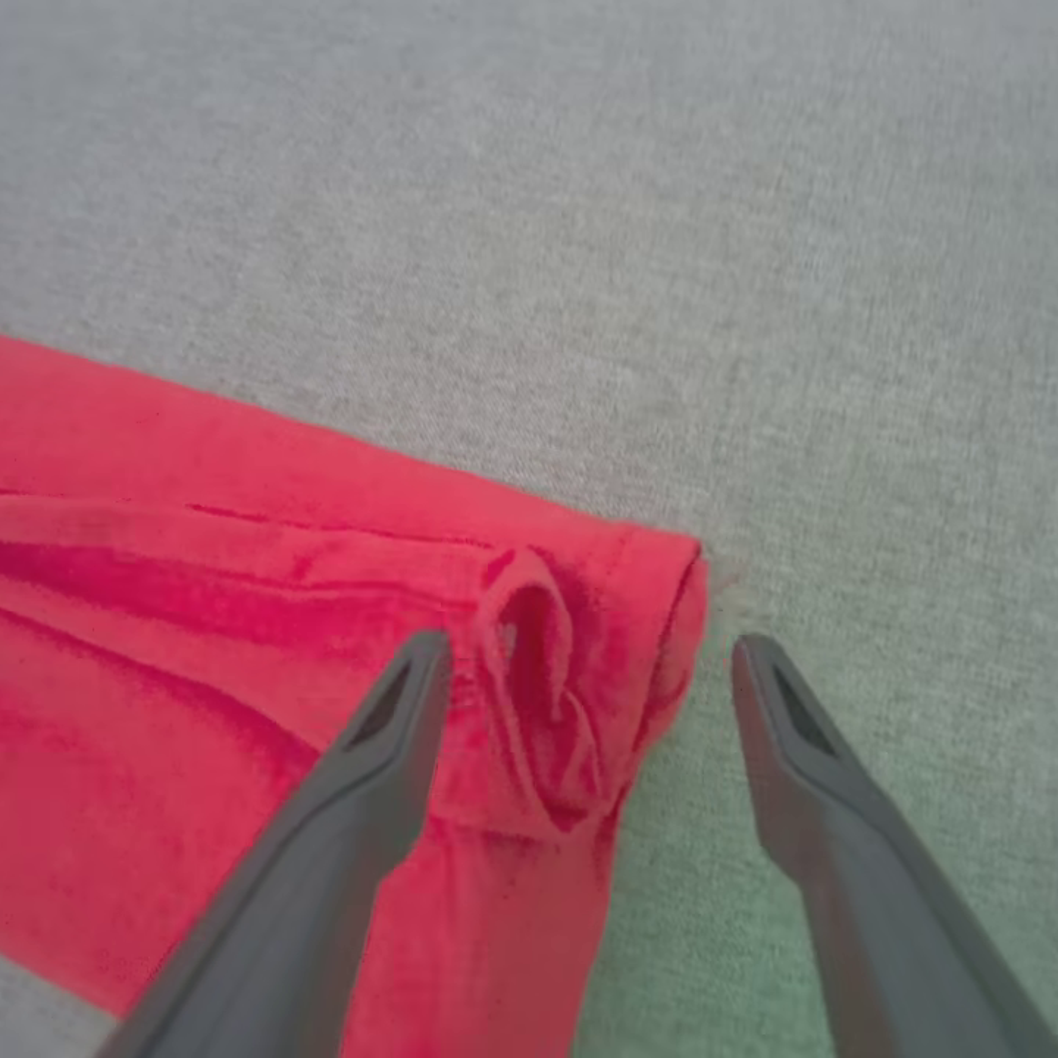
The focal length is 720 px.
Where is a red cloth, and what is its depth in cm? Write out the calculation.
Position in the image: (545, 691)
Opposite edges: (14, 962), (185, 389)
Size in the image = sqrt((185 - 14)^2 + (962 - 389)^2) = 598 px
True size: about 12.2 cm
Depth = focal length * true size / size in the image = 720 * 12.2 / 598 = 14.7 cm
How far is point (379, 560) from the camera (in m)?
0.15
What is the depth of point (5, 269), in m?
0.19
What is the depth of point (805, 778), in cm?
8.2
